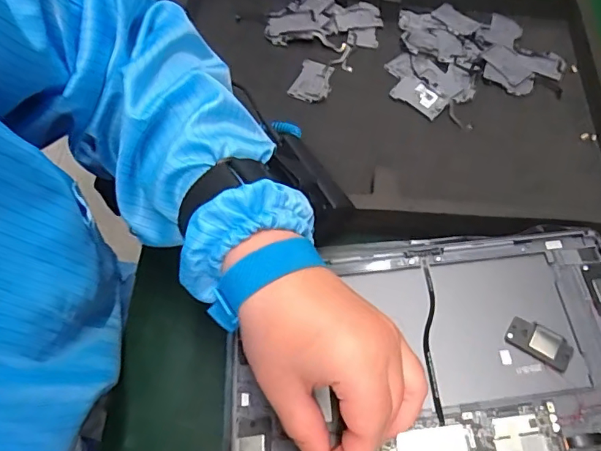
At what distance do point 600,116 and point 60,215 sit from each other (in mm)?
425

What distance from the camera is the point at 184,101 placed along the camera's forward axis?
0.972 feet

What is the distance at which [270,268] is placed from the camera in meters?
0.255

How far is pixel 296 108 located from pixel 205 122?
0.180 meters

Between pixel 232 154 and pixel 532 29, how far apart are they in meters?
0.389

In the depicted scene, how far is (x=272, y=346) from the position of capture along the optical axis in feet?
0.784

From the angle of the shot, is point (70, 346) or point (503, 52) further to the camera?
point (503, 52)

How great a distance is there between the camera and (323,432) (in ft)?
0.807

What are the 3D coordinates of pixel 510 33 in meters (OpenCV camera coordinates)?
(0.216, -0.198, 0.466)

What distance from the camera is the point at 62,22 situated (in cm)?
25.9

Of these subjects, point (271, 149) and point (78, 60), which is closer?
point (78, 60)

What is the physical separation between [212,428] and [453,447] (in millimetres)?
158

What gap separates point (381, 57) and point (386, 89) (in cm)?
4.2

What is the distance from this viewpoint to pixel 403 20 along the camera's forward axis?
19.04 inches

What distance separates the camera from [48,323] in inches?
10.39

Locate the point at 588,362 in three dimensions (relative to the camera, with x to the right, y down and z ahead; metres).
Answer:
(0.178, 0.085, 0.279)

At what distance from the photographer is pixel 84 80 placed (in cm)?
27.8

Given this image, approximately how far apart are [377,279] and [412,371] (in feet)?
0.264

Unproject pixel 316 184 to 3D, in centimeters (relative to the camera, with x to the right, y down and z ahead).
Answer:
(1.2, -2.6, 30.9)

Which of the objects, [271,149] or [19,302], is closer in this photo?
[19,302]

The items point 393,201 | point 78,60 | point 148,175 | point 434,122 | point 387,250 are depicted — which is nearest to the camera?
point 78,60

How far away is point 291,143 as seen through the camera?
33.6 centimetres

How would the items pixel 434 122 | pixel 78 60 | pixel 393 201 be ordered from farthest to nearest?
pixel 434 122 → pixel 393 201 → pixel 78 60
